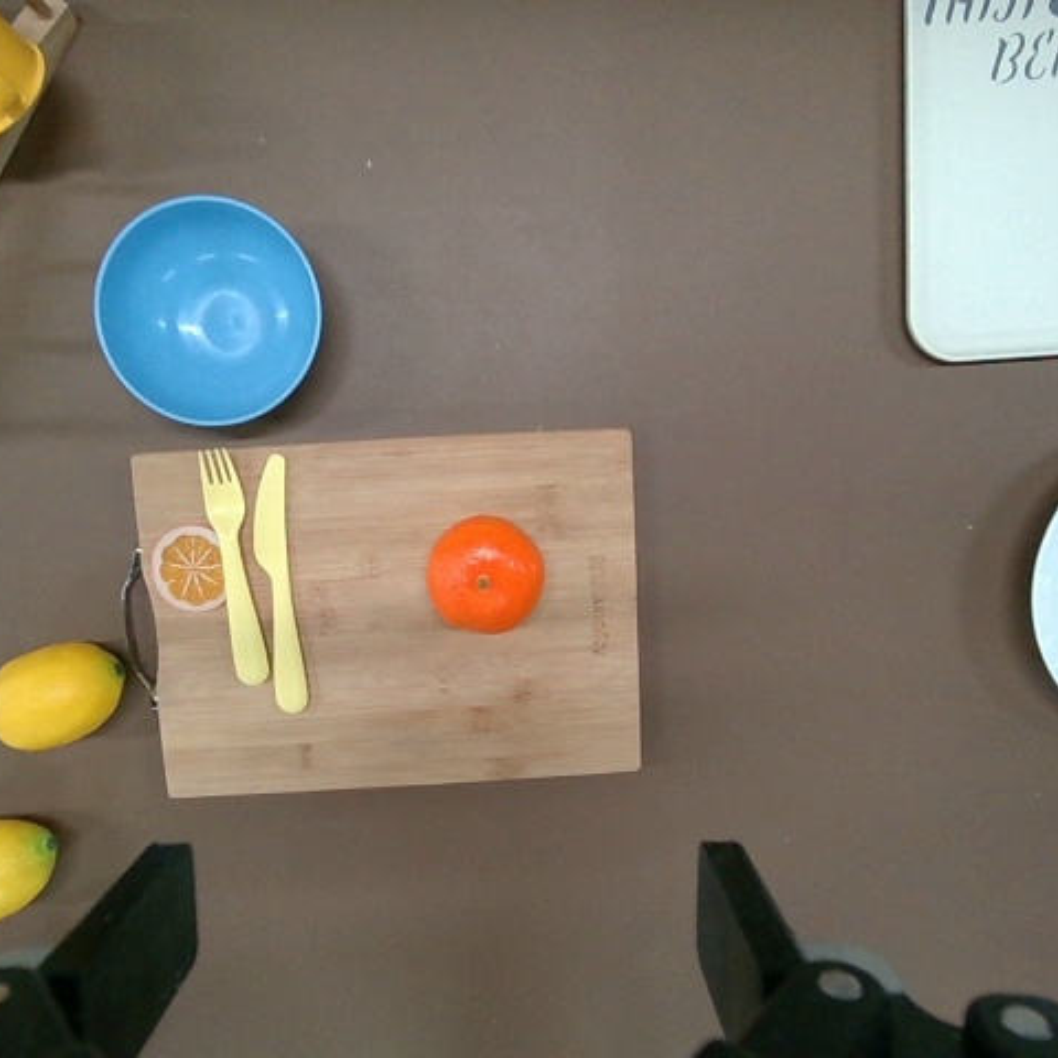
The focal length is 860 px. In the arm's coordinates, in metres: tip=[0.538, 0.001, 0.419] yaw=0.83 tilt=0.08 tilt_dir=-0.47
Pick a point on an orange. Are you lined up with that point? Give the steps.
Orange: at (483, 563)
Spot straight below the gripper: (473, 545)
Offset right in the image ≈ 0.007 m
Offset up in the image ≈ -0.010 m
Image right, in the arm's axes = (cos(yaw), sin(yaw)) = (cos(0.83), sin(0.83)) = (0.675, 0.738)
Image up, in the arm's axes = (-sin(yaw), cos(yaw)) = (-0.738, 0.675)
Move = offset right × image right + offset up × image up = 0.007 × (0.675, 0.738) + (-0.010) × (-0.738, 0.675) = (0.012, -0.002) m
New position = tip + move = (0.538, 0.001) + (0.012, -0.002) = (0.550, -0.001) m
Length of the move = √(0.012² + (-0.002)²) = 0.012 m
Lined up (within 0.02 m)? 0.012 < 0.02, so yes
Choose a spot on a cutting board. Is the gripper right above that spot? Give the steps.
Cutting board: at (419, 704)
Spot straight below the gripper: (473, 545)
Offset right in the image ≈ -0.039 m
Offset up in the image ≈ -0.117 m
Image right, in the arm's axes = (cos(yaw), sin(yaw)) = (cos(0.83), sin(0.83)) = (0.675, 0.738)
Image up, in the arm's axes = (-sin(yaw), cos(yaw)) = (-0.738, 0.675)
Move = offset right × image right + offset up × image up = -0.039 × (0.675, 0.738) + (-0.117) × (-0.738, 0.675) = (0.060, -0.108) m
New position = tip + move = (0.538, 0.001) + (0.060, -0.108) = (0.598, -0.107) m
Length of the move = √(0.060² + (-0.108)²) = 0.124 m
Lined up (within 0.02 m)? 0.124 ≥ 0.02, so no
